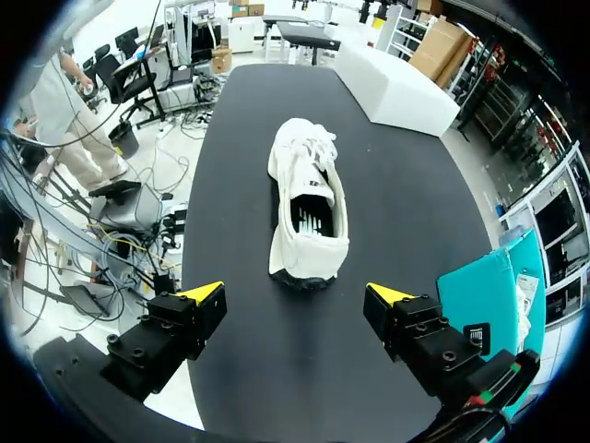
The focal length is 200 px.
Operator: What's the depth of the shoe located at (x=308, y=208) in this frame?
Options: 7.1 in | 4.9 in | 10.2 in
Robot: 10.2 in
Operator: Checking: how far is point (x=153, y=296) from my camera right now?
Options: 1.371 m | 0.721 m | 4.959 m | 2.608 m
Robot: 0.721 m
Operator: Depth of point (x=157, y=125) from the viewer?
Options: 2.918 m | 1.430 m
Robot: 1.430 m
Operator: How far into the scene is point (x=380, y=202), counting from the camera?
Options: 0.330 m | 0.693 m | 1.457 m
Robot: 0.330 m
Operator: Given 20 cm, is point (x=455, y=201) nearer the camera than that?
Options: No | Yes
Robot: No
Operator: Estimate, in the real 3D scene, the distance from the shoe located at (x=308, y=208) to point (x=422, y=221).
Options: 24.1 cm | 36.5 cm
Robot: 24.1 cm
